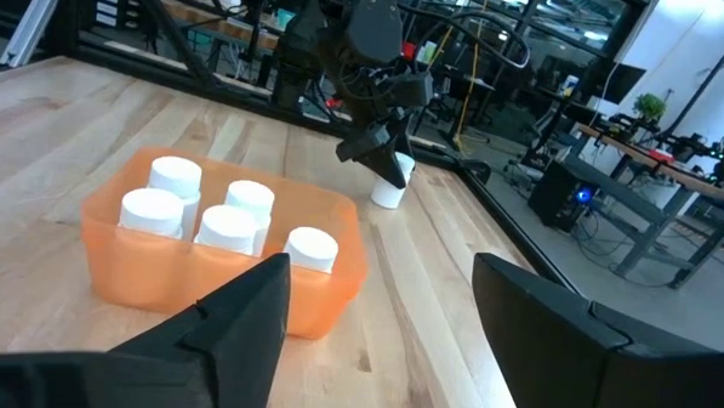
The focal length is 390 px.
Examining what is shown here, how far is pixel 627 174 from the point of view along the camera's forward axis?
3486mm

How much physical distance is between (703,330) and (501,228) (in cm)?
287.7

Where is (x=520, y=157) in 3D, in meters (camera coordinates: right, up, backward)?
(1.675, 0.493, -4.217)

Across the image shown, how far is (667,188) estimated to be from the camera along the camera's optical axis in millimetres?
3277

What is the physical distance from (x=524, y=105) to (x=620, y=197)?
1330 mm

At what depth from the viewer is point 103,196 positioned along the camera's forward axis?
0.244 m

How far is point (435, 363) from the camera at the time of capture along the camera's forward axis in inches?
12.52

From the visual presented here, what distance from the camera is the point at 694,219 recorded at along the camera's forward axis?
3.521 m

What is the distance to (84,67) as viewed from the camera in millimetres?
605

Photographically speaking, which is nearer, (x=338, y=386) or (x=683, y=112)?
(x=338, y=386)

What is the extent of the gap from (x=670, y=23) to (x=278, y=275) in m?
5.100

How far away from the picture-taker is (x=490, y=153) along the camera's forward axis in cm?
420.5

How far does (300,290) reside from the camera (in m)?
0.255

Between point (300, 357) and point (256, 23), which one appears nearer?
point (300, 357)

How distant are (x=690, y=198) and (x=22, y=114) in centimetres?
359.5

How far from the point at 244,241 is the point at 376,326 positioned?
14.1 centimetres

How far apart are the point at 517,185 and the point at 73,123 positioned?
388.4 cm

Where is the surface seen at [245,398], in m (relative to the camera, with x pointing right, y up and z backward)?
(-0.022, -0.036, -0.072)

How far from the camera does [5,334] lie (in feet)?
0.709

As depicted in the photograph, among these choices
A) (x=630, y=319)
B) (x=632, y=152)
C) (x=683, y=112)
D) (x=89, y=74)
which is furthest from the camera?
(x=683, y=112)

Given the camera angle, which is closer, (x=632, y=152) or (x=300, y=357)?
(x=300, y=357)

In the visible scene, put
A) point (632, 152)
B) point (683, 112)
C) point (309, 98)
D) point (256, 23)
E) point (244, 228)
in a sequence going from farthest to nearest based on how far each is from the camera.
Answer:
point (683, 112) → point (632, 152) → point (256, 23) → point (309, 98) → point (244, 228)

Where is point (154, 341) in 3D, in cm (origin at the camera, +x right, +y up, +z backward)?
(-3.2, -2.1, -5.9)
